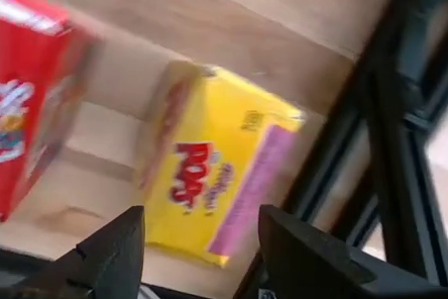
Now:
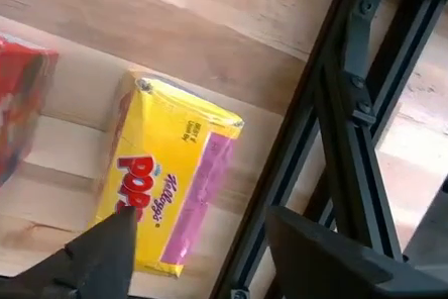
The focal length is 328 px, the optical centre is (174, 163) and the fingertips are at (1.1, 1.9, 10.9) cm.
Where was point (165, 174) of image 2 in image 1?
[222, 163]
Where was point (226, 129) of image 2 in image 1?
[286, 121]
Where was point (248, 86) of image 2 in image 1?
[292, 84]
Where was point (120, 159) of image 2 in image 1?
[178, 144]
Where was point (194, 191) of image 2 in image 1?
[248, 182]
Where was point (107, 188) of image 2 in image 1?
[160, 173]
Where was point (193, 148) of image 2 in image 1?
[252, 139]
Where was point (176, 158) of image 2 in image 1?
[234, 147]
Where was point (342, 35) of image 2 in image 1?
[397, 36]
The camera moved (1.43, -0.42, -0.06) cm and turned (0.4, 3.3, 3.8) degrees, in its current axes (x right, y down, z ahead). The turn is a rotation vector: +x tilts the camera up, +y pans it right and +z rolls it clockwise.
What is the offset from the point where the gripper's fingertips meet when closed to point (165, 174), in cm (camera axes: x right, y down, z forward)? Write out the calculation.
Match in image 1: (222, 163)
Lens distortion: small
With the camera's turn undone = (222, 163) rotated by (-0.4, -3.3, -3.8) degrees = (203, 163)
Disparity in x = 203 - 165 = 38 px
Pixels from centre = 203 - 174 = 29 px
Depth = (focal length * move right - pixels from centre * move ahead) / disparity = (328 * 1.43 - 29 * (-0.06)) / 38 = (469.04 - (-1.74)) / 38 = 470.78 / 38 = 12.4 cm
Right of the camera = (x - centre x) * depth / focal length = (165 - 174) * 12.4 / 328 = -0.3 cm
Down from the camera = (y - centre y) * depth / focal length = (174 - 163) * 12.4 / 328 = 0.4 cm
From the fingertips = (right, down, depth) - fingertips = (-0.3, 0.4, 12.4) - (1.1, 1.9, 10.9) = (-1.4, -1.5, 1.5) cm
Between the fingers? no
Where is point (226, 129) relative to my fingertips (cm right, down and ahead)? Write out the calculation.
Match in image 1: (286, 121)
Lens distortion: small
With the camera's turn undone = (286, 121) rotated by (-0.4, -3.3, -3.8) degrees = (262, 117)
Disparity in x = 262 - 226 = 36 px
Pixels from centre = 262 - 174 = 88 px
Depth = (focal length * move right - pixels from centre * move ahead) / disparity = (328 * 1.43 - 88 * (-0.06)) / 36 = (469.04 - (-5.28)) / 36 = 474.32 / 36 = 13.2 cm
Right of the camera = (x - centre x) * depth / focal length = (226 - 174) * 13.2 / 328 = 2.1 cm
Down from the camera = (y - centre y) * depth / focal length = (129 - 163) * 13.2 / 328 = -1.4 cm
From the fingertips = (right, down, depth) - fingertips = (2.1, -1.4, 13.2) - (1.1, 1.9, 10.9) = (1.0, -3.3, 2.3) cm
Between the fingers? no
